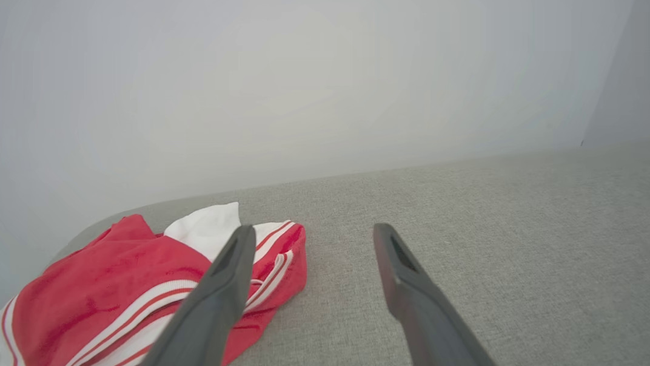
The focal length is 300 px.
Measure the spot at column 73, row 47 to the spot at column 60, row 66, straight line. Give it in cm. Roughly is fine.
About 4 centimetres, straight-line.
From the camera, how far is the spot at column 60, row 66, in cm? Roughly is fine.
45 centimetres.
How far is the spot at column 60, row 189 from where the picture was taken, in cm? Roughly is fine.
Maybe 56 centimetres.
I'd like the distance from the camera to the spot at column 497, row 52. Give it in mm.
About 550 millimetres from the camera.
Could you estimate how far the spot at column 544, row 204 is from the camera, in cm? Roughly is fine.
Estimated at 31 centimetres.
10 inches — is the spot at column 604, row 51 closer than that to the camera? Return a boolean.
False
